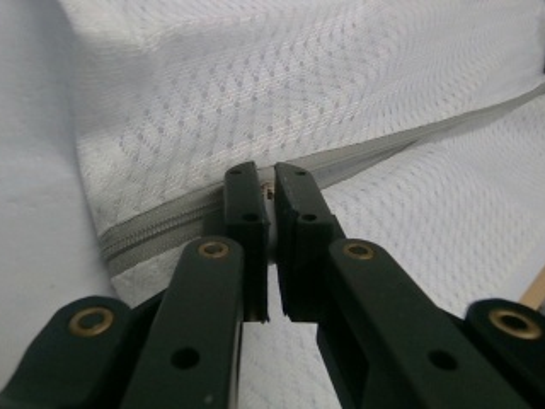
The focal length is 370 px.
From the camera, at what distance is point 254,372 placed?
10.4 cm

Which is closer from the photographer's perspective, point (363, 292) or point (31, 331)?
point (363, 292)

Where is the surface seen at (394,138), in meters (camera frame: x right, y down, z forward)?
(0.058, -0.032, 0.184)

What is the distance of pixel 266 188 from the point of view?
121 millimetres

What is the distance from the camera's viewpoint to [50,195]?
96 millimetres

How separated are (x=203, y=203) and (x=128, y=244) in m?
0.024

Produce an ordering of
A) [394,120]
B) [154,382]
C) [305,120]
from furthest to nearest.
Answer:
1. [394,120]
2. [305,120]
3. [154,382]

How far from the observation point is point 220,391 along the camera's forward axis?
4.7 centimetres

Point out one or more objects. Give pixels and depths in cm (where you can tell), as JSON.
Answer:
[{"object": "grey zipper", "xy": [160, 224], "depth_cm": 9.8}, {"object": "white mesh bag", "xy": [355, 94]}]

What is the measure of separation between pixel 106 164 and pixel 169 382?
0.065 metres

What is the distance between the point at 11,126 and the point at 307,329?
4.18 inches

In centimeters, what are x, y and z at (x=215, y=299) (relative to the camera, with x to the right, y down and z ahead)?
(-1.0, 1.6, 6.2)

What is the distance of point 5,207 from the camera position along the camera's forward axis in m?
0.089

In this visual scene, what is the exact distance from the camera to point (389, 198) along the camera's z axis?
171 mm

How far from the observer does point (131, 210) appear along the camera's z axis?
95 millimetres

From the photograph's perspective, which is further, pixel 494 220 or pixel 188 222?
pixel 494 220

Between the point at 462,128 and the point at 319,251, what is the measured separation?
7.32 inches

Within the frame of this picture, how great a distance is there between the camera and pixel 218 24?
0.416 feet
